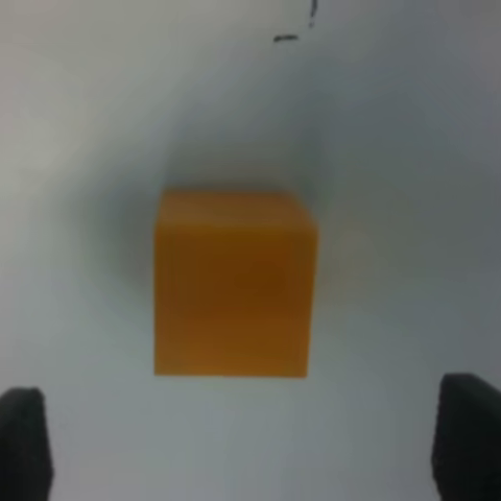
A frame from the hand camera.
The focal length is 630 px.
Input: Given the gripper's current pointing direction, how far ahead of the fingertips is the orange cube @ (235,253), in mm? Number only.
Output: 37
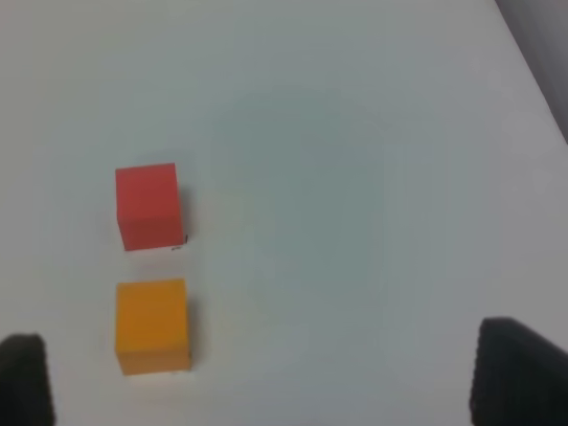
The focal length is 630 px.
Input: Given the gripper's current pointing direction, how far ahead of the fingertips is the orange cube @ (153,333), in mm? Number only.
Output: 196
